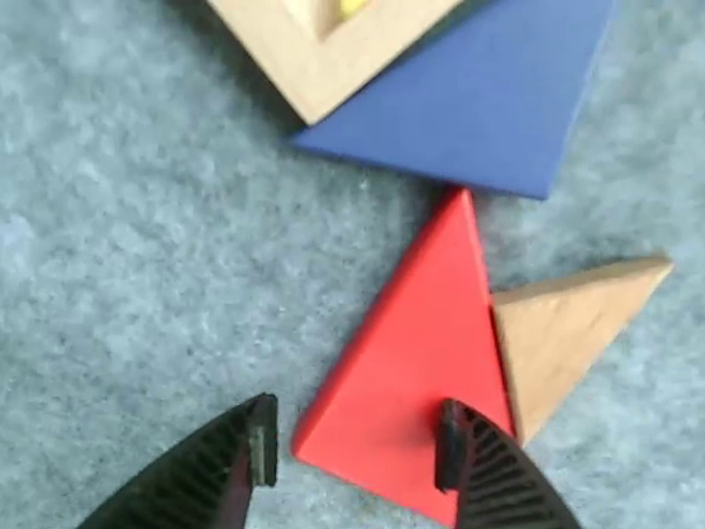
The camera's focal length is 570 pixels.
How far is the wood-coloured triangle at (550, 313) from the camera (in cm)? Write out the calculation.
Real size ~ 2.3 cm
Endpoints: (518, 287), (600, 354)
Apparent size = sqrt((600 - 518)**2 + (354 - 287)**2) = 106 px
Depth = focal length * real size / apparent size = 570 * 2.3 / 106 = 12.4 cm
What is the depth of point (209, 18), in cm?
10.5
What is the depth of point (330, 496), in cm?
15.3
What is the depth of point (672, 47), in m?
0.10
